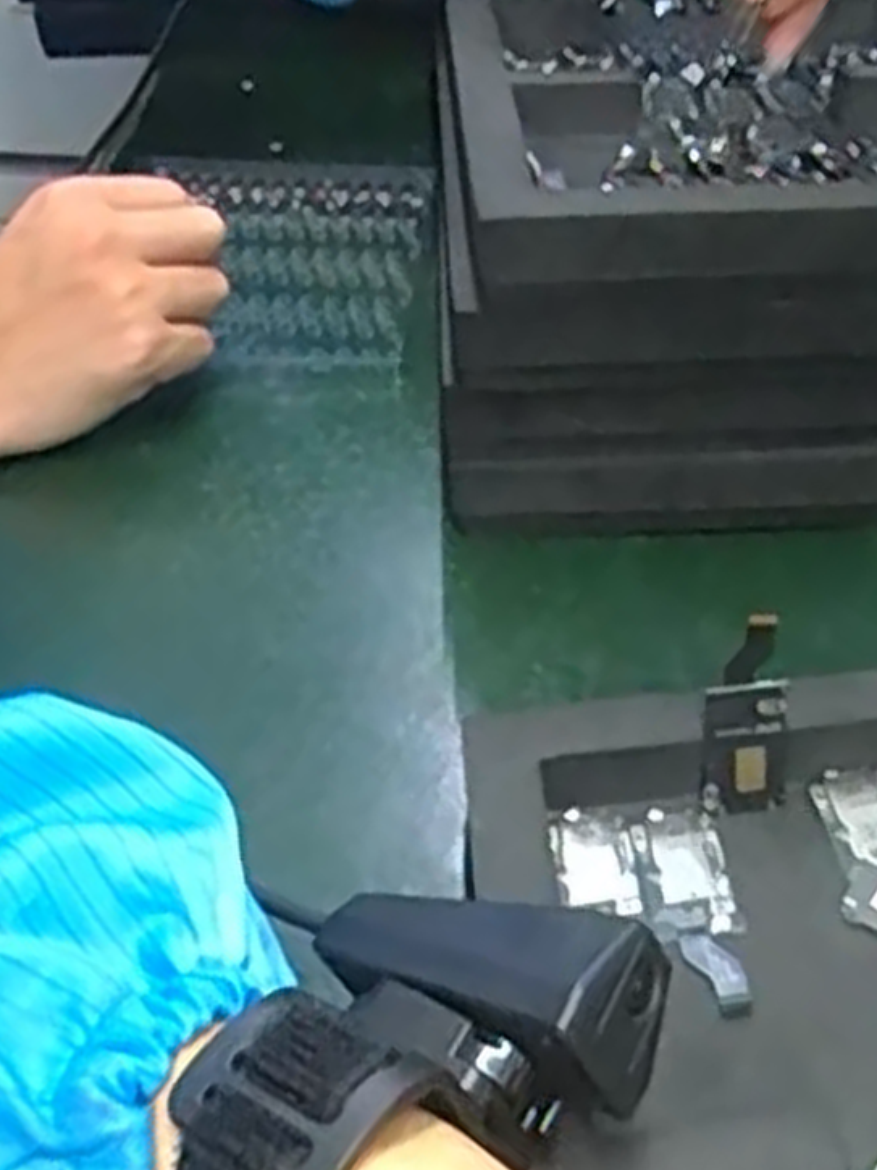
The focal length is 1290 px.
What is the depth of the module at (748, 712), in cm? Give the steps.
Opposite edges: (754, 613), (748, 811)
True size ~ 5.4 cm
Size in pixels = sqrt((754 - 748)**2 + (811 - 613)**2) = 198 px
Distance from the camera = focal length * true size / size in pixels = 1290 * 5.4 / 198 = 35.2 cm
